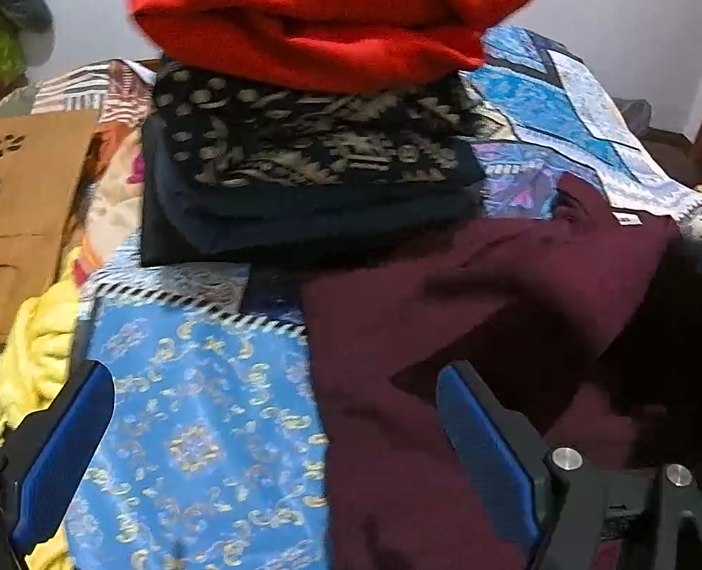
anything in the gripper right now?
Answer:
Nothing visible between the jaws
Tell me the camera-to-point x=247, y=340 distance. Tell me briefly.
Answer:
It's roughly 309 millimetres from the lens.
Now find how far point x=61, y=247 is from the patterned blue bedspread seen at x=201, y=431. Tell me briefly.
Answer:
Estimated: 355 millimetres.
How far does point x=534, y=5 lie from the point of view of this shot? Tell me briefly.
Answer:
About 1350 millimetres.
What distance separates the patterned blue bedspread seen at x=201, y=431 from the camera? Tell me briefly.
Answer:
That's 253 millimetres.
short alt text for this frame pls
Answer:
Gripper over clothes on a bed
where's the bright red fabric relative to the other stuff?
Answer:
It's on top of the stack of dark folded clothes.
